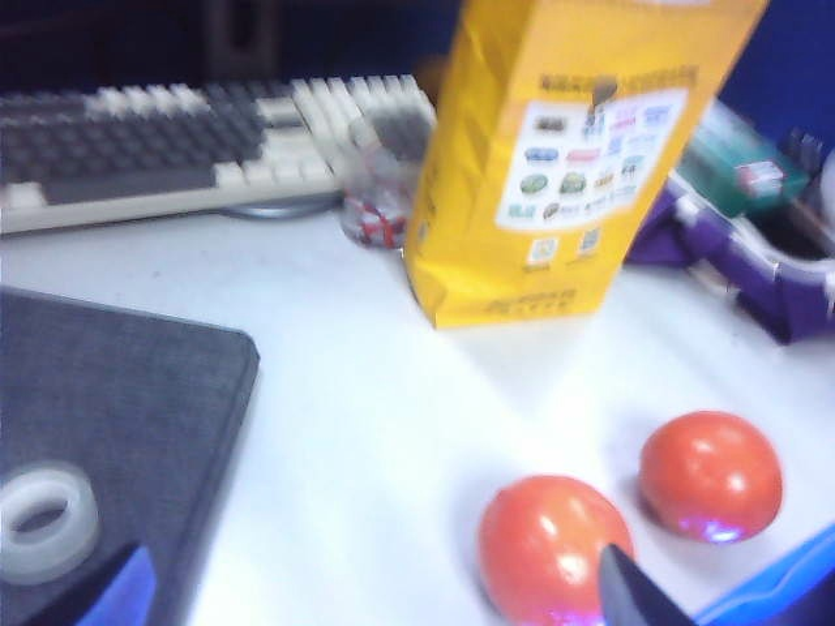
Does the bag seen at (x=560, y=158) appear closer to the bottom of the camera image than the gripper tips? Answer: No
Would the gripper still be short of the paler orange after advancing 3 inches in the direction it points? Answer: Yes
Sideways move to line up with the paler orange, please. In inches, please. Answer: 2.6 inches right
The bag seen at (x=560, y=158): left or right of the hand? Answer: Right
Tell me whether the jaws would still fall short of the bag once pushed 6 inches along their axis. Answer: Yes
